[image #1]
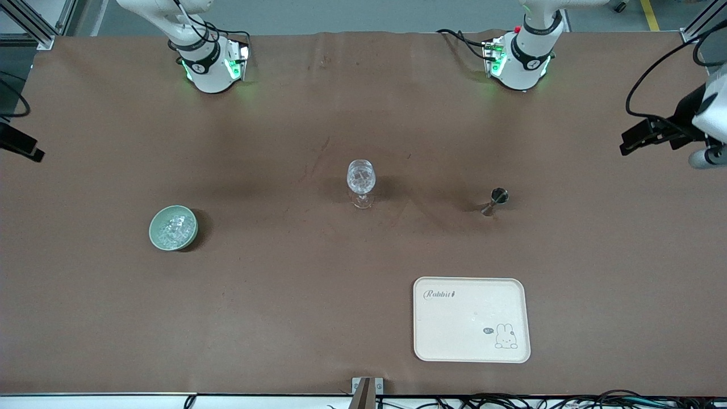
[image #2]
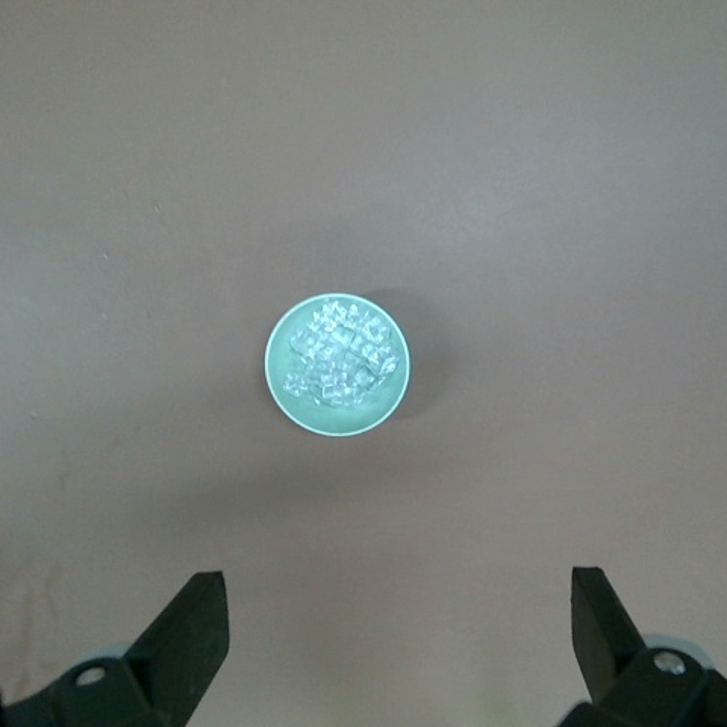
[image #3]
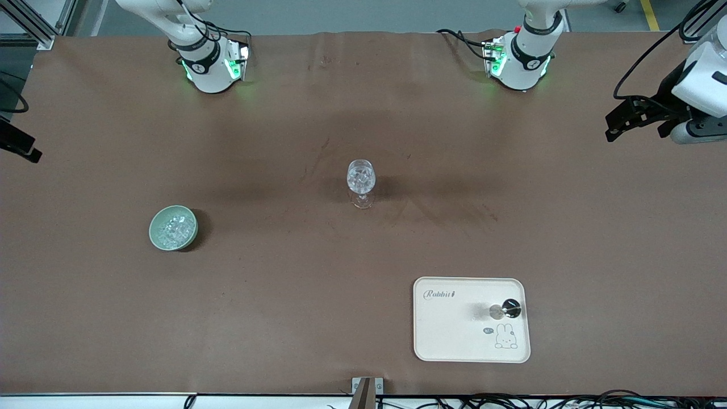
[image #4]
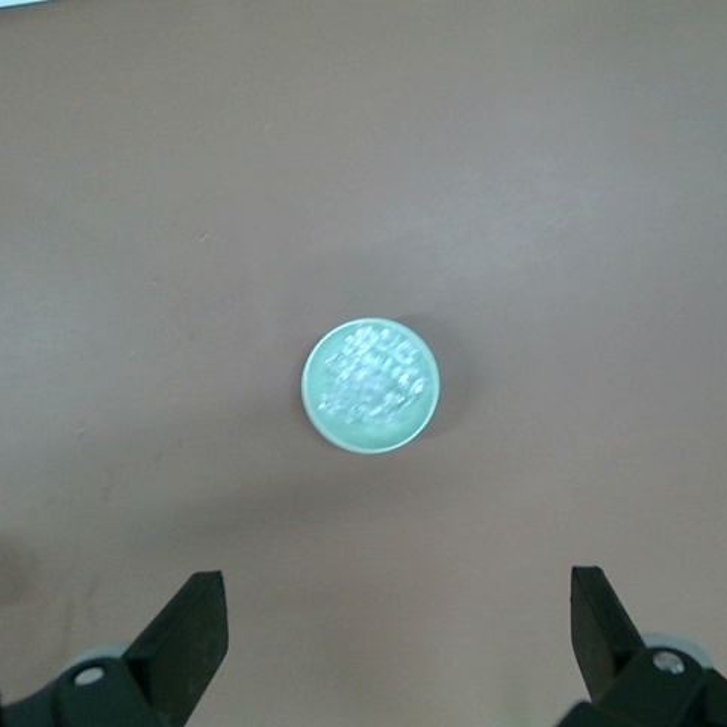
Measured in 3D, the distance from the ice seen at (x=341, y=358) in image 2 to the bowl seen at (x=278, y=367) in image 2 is 6 centimeters.
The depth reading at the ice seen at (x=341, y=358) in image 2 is 57 centimeters.
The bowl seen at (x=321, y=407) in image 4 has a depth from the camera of 60 centimeters.
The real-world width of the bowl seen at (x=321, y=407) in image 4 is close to 14 centimeters.
